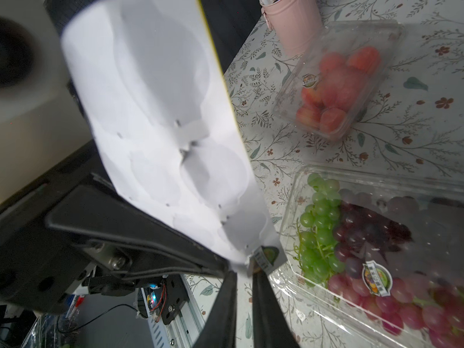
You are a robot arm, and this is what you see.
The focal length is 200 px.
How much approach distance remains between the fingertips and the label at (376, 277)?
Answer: 1.8 inches forward.
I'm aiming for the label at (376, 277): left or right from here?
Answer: Should be right.
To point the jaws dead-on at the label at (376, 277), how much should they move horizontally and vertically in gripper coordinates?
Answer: Move the gripper 4.2 inches right and 2.3 inches down.
